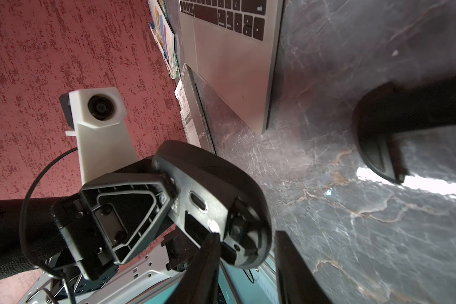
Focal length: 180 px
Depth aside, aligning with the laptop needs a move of 1.7 centimetres left and 11.5 centimetres up.
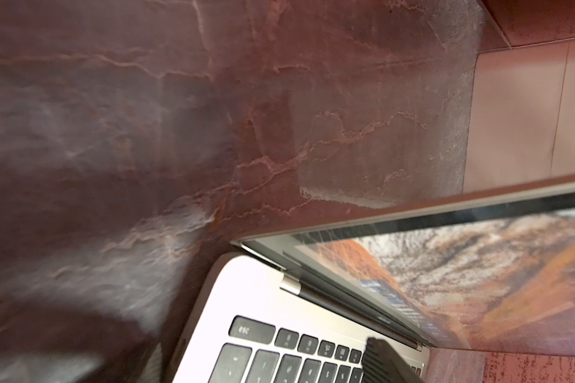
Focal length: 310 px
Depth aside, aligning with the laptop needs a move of 9.7 centimetres right and 1.8 centimetres up.
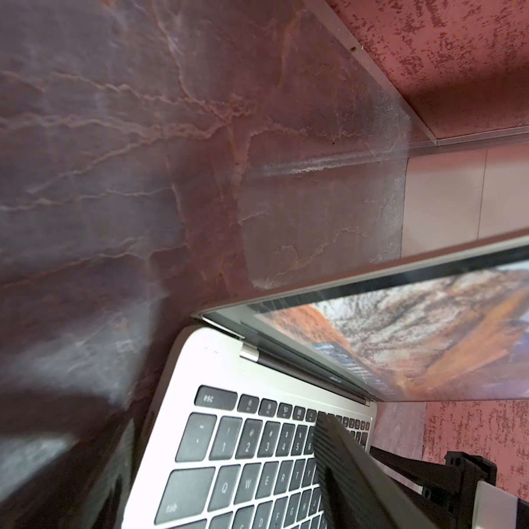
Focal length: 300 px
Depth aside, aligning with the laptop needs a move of 9.3 centimetres right and 3.2 centimetres up.
